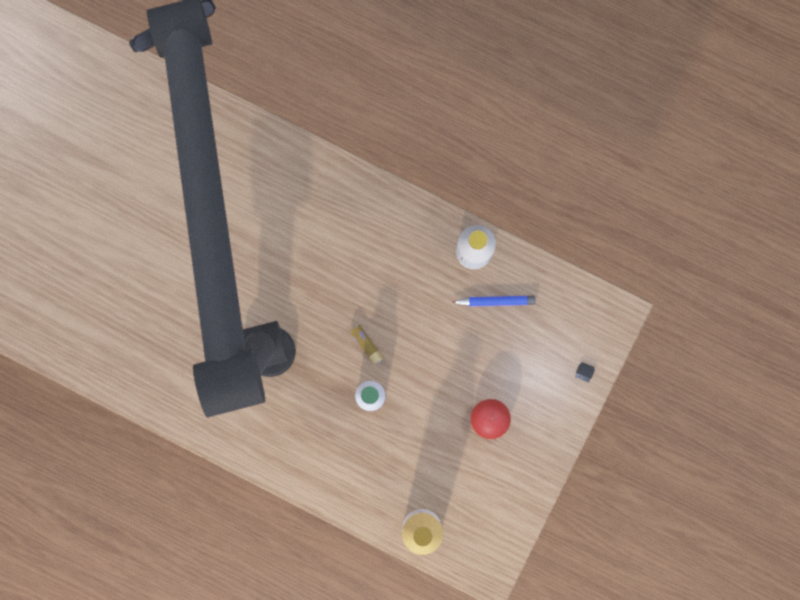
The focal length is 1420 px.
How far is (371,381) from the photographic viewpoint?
233.8 centimetres

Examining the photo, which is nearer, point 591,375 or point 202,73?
point 202,73

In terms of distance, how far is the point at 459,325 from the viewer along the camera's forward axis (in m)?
2.415

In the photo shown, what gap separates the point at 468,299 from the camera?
2405 millimetres

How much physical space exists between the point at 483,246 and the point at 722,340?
1171 millimetres

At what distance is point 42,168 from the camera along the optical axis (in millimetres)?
2443

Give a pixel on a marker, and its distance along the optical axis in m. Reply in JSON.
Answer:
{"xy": [497, 301], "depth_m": 2.402}

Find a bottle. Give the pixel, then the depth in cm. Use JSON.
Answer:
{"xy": [422, 531], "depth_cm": 219.7}

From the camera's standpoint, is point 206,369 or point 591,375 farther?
point 591,375

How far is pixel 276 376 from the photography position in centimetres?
240.9

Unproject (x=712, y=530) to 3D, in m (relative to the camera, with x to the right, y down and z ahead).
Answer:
(0.709, 0.523, 3.221)

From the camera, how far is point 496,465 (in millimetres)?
2394

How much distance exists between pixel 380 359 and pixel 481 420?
20.0 cm

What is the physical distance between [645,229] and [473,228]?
107.0 cm

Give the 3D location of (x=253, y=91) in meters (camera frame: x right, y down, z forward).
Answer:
(-0.342, -0.487, 3.316)

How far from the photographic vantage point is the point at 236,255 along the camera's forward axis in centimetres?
242.8

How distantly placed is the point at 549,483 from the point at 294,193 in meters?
0.657

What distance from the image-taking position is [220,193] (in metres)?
1.796

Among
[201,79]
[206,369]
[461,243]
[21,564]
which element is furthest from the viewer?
[21,564]
